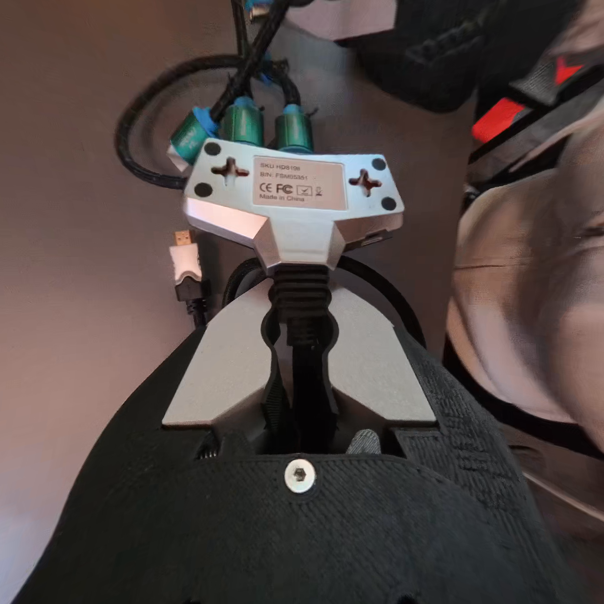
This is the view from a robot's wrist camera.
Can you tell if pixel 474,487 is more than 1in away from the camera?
yes
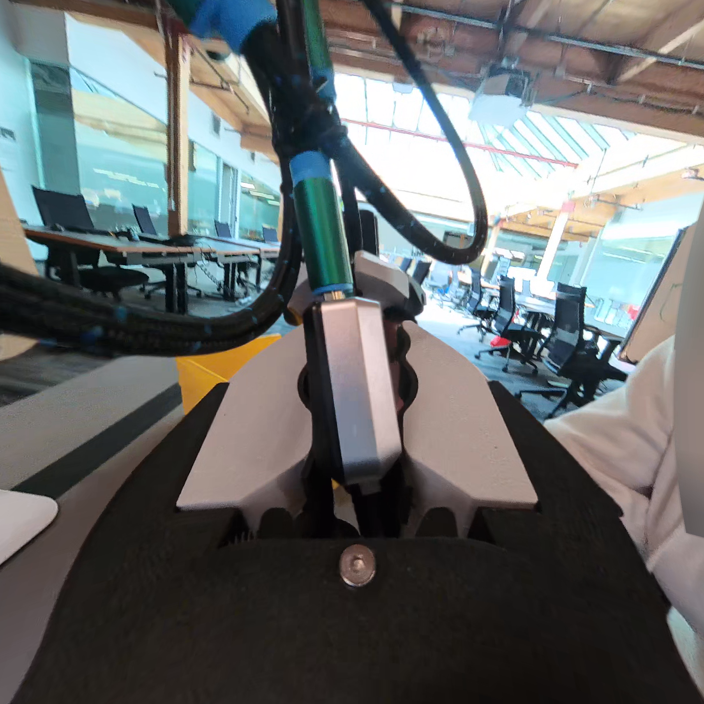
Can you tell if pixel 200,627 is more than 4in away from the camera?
no
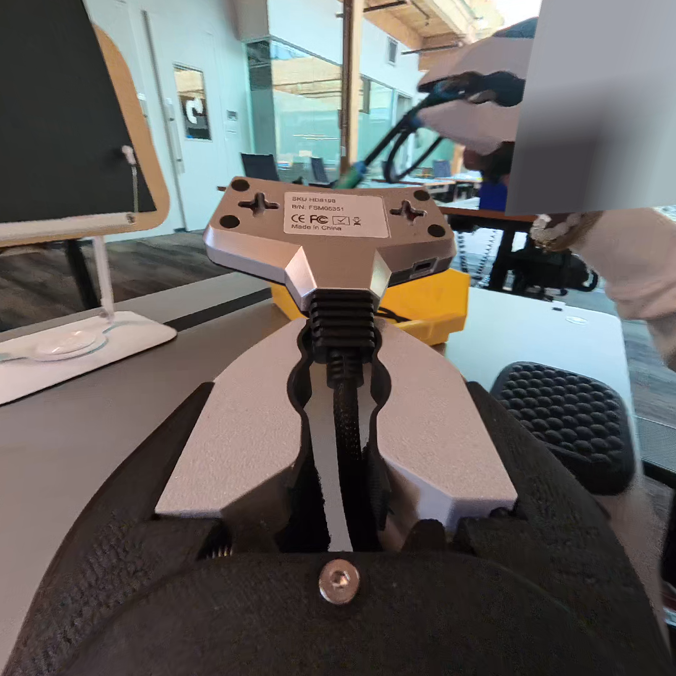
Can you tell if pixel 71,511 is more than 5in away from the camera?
yes
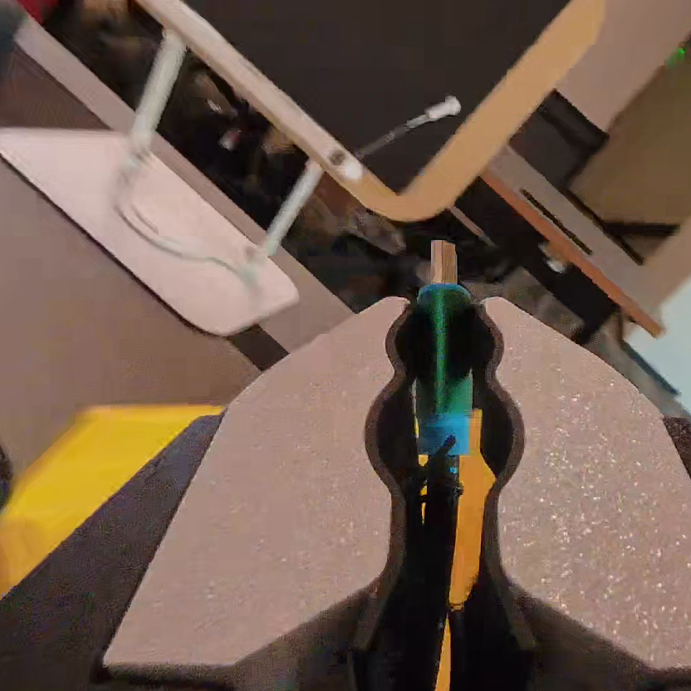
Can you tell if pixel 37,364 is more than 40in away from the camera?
no
